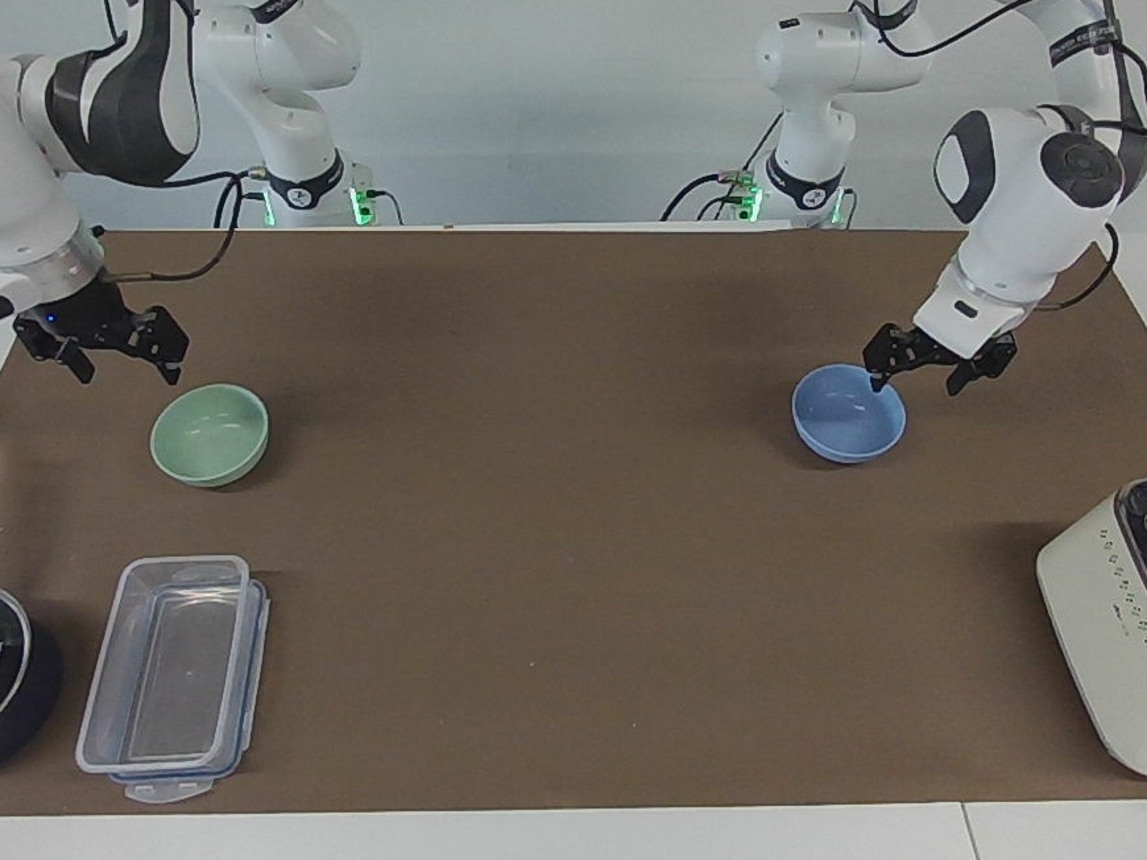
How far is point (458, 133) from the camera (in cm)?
184.2
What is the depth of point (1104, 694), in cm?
80.8
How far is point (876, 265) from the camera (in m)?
1.213
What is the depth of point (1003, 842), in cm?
77.6
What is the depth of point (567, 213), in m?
2.048
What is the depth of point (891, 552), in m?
0.946
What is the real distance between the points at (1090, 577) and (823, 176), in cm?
70.8
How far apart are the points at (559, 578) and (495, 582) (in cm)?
7.4
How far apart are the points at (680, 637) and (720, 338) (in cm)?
43.3
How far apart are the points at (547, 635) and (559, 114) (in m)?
1.279
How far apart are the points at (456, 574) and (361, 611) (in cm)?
11.1
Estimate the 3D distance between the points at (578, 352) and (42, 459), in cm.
68.6
